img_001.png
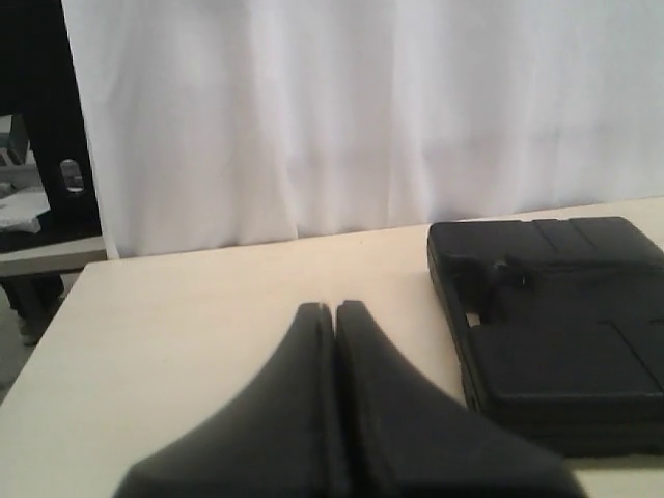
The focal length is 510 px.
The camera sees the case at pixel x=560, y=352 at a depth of 37.2 centimeters.
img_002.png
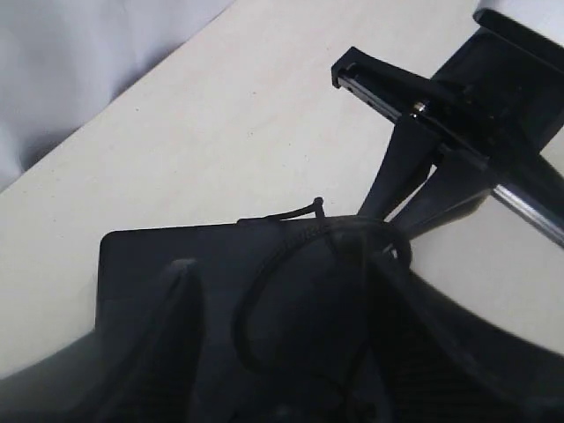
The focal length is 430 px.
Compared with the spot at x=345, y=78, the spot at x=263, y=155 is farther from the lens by 24.6 centimeters.
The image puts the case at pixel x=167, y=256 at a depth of 37.0 centimeters.
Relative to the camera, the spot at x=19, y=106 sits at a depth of 42.4 centimeters.
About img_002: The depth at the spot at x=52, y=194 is 45.3 centimeters.
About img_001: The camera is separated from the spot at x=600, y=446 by 34.1 centimeters.
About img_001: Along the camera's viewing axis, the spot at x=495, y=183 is 72.4 centimeters out.
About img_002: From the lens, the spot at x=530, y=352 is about 6.8 centimeters away.
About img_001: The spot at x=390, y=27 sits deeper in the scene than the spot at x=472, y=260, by 11.7 centimeters.
